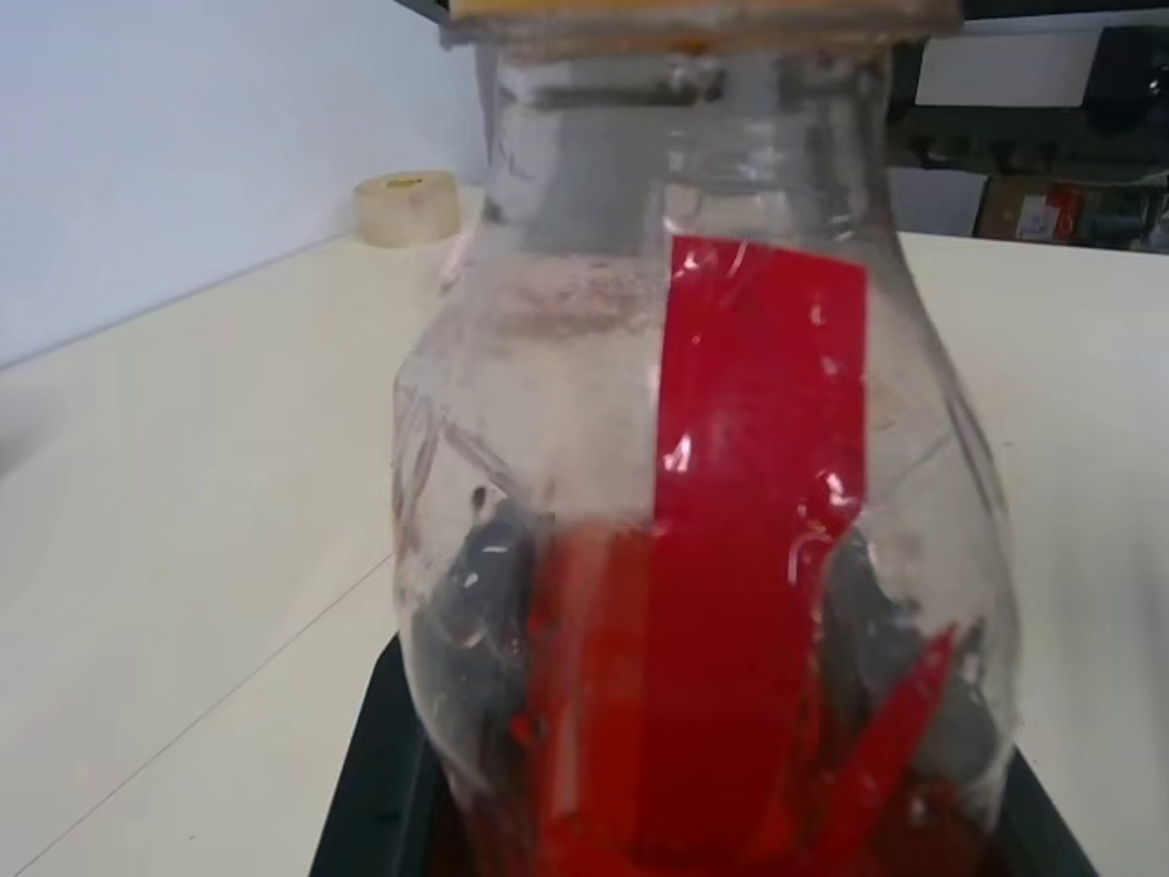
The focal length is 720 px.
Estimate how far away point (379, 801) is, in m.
0.061
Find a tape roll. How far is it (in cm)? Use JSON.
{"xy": [410, 207], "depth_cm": 68.6}
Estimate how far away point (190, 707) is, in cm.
25.8
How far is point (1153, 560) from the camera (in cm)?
27.9
